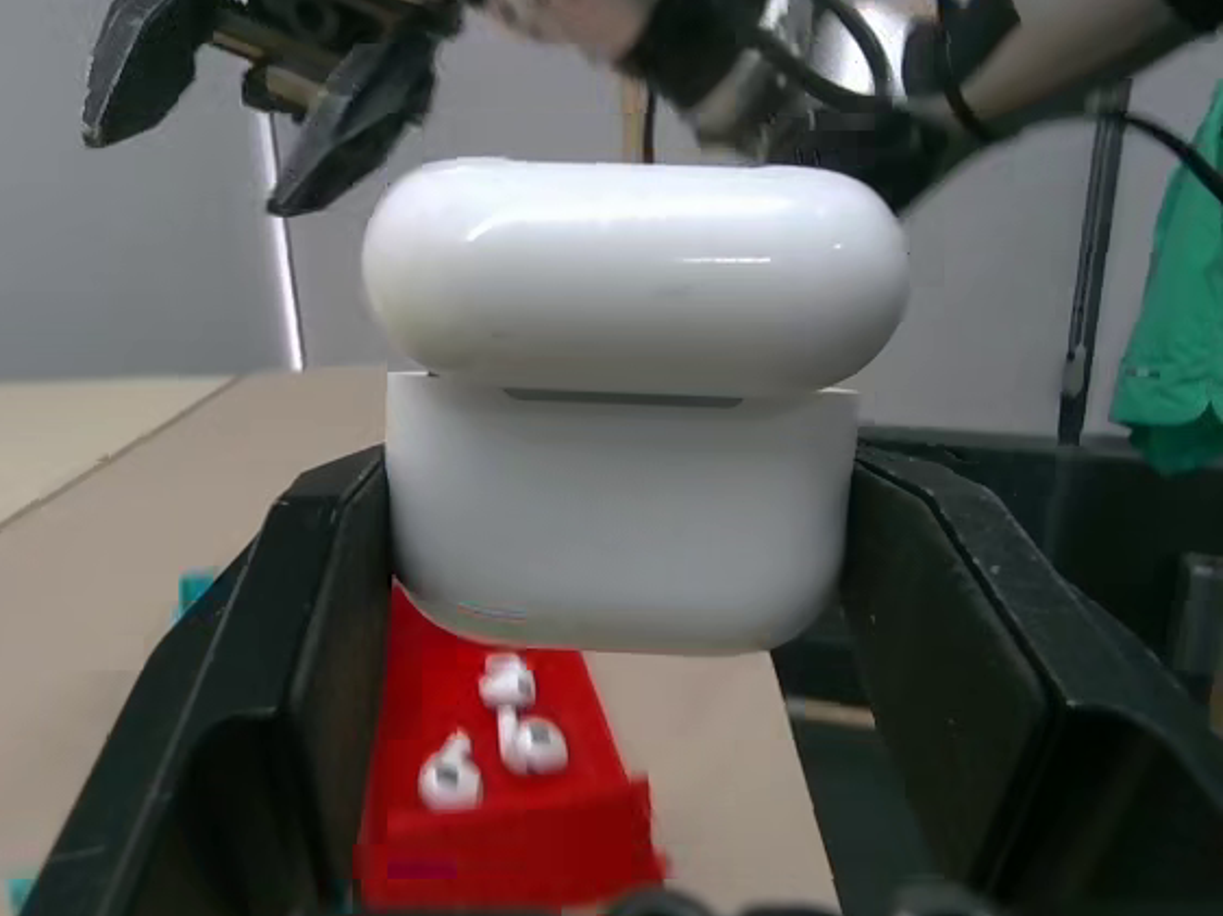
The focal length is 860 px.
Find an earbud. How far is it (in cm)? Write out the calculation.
Location: (451, 784)
Edges: (419, 779), (475, 767)
Apparent span = sqrt((475 - 419)^2 + (779 - 767)^2) = 57 px
True span: about 1.5 cm
Depth = focal length * true span / apparent span = 860 * 1.5 / 57 = 22.6 cm
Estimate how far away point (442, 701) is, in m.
0.278
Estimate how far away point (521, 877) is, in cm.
20.0
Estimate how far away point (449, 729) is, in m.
0.265
